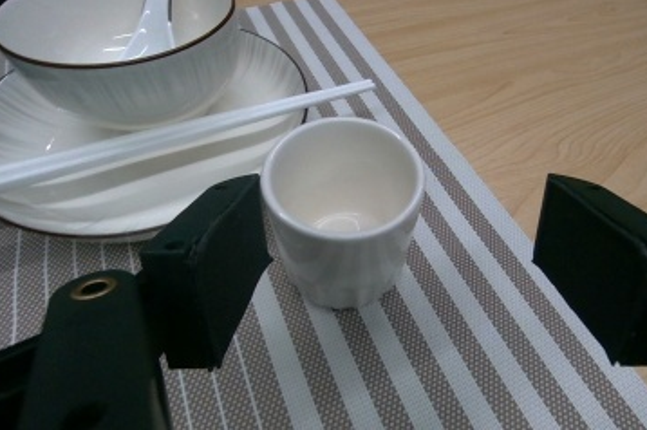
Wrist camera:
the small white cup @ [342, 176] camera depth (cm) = 19.8
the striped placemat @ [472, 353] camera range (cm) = 18.3
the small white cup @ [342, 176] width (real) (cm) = 5.8
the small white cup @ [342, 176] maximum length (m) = 0.088
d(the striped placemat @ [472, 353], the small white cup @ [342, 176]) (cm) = 10.6
